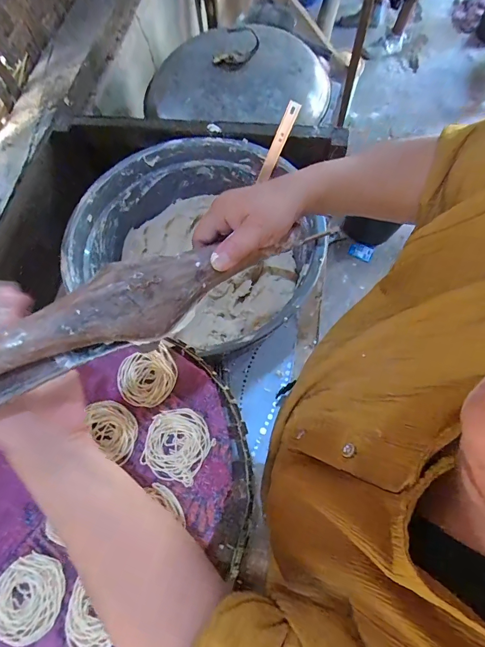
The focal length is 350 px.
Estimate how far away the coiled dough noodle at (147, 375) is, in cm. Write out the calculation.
Edge pixels: (160, 343), (160, 404)
Real size ≈ 7.6 cm
Size in the image = 404 − 343 = 61 px
Distance from the camera = focal length × real size / size in the image = 350 × 7.6 / 61 = 43.6 cm
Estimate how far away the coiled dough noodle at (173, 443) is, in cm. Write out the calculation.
Edge pixels: (194, 411), (158, 478)
Real size ≈ 8.8 cm
Size in the image = √((194 − 158)² + (478 − 411)²) = 76 px
Distance from the camera = focal length × real size / size in the image = 350 × 8.8 / 76 = 40.5 cm
